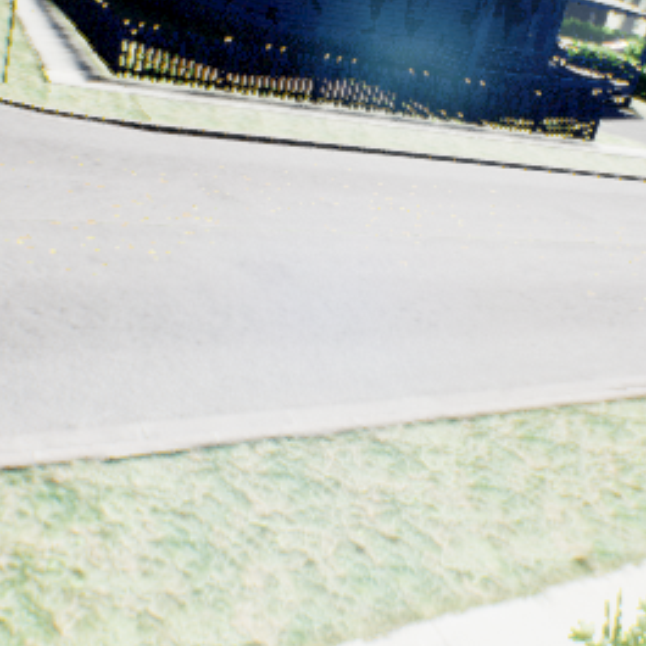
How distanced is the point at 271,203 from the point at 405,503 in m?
6.68

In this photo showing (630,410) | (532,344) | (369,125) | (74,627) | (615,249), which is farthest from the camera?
(369,125)

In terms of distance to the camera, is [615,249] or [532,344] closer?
[532,344]

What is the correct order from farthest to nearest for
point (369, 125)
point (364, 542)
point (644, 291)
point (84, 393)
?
point (369, 125) > point (644, 291) > point (84, 393) > point (364, 542)

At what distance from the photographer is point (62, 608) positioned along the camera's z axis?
5.06m

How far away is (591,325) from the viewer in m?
10.8

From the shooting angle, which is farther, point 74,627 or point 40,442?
point 40,442

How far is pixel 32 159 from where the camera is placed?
1144cm

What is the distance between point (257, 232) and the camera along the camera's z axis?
1096cm

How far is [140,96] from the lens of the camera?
51.6 ft

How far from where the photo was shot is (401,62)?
30826 millimetres

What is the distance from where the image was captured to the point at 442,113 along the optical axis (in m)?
21.0

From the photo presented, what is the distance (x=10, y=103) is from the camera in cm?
1344

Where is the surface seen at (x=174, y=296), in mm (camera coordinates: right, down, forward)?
(-1611, -368, 8833)

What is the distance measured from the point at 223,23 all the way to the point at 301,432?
25.6 m

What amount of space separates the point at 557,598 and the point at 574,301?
20.5 ft

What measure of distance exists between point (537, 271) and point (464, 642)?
7.68 metres

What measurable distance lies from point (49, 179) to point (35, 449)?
5.72m

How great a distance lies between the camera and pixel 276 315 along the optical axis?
8.98 meters

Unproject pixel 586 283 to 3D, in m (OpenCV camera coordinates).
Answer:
(4.18, -0.67, 12.19)

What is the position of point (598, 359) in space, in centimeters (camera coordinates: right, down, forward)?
(348, 40, 989)

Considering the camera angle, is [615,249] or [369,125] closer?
[615,249]

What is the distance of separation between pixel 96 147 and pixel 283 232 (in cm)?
374
